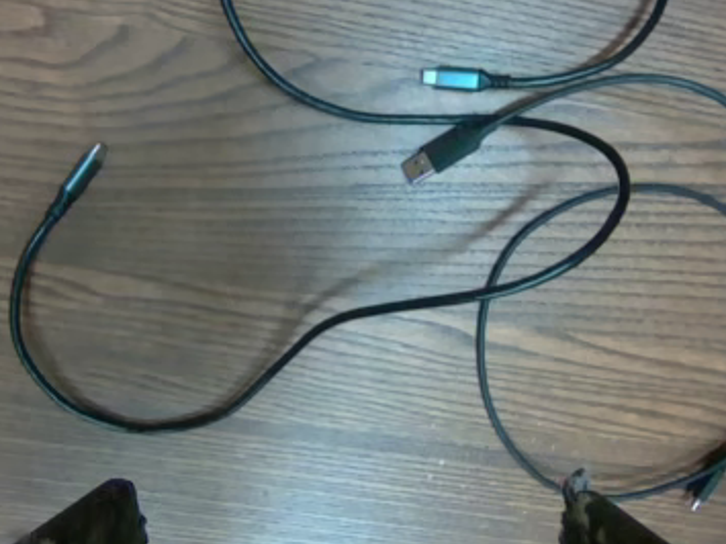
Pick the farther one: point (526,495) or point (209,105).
point (526,495)

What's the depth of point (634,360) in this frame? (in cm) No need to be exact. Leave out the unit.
37

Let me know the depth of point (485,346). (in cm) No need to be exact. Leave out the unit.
36

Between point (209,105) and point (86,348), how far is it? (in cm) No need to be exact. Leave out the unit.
14

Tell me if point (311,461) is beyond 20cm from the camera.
yes

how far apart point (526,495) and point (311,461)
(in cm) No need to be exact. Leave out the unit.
13

